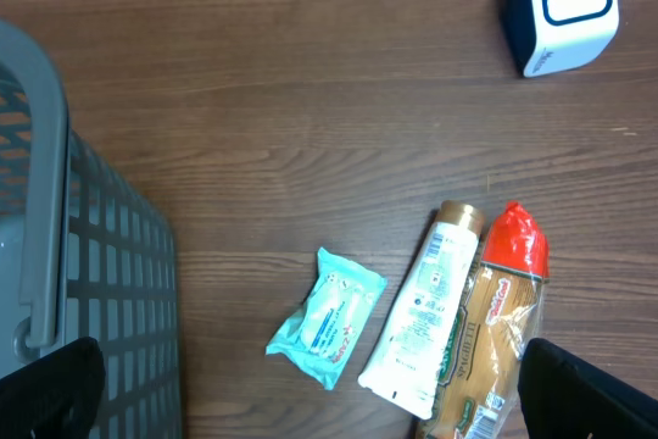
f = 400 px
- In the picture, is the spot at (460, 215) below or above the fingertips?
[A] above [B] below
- A
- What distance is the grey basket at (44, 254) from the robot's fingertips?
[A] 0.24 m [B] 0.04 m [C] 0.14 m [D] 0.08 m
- C
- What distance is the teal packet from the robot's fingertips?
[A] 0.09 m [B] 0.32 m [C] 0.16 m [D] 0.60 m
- B
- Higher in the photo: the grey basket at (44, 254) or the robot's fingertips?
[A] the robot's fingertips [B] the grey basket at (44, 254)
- B
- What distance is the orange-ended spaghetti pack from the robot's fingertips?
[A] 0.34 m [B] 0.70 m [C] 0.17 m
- A
